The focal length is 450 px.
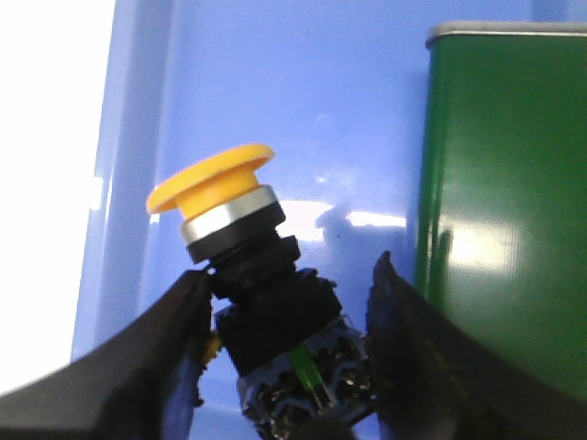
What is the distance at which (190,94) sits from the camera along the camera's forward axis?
28.0cm

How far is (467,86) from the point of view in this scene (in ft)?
0.619

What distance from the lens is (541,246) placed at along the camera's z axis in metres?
0.180

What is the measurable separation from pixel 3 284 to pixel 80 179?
8.4 centimetres

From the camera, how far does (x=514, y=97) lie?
18.5 cm

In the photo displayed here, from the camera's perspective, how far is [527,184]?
18.3cm

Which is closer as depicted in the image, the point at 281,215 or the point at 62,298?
the point at 281,215

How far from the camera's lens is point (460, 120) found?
0.189m

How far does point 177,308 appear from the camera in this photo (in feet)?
0.313

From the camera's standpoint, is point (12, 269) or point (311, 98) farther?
point (12, 269)

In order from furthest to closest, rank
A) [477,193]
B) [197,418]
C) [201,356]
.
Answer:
[197,418] → [477,193] → [201,356]

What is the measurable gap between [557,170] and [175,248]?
0.204m

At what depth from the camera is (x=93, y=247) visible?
239mm

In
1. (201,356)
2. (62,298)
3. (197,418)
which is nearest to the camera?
(201,356)

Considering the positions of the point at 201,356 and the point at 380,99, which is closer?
the point at 201,356

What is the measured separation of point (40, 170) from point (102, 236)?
8.7 centimetres

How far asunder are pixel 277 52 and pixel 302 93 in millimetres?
30

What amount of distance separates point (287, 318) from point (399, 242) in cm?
14.7

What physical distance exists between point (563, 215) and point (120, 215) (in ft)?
0.706

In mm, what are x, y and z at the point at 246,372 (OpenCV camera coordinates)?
(-12, 43, 113)

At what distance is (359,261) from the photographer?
0.253 m

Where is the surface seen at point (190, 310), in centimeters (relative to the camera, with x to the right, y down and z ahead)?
(-2.3, 2.4, 9.9)

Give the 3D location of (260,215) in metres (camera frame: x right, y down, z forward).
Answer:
(-0.009, 0.004, 0.119)
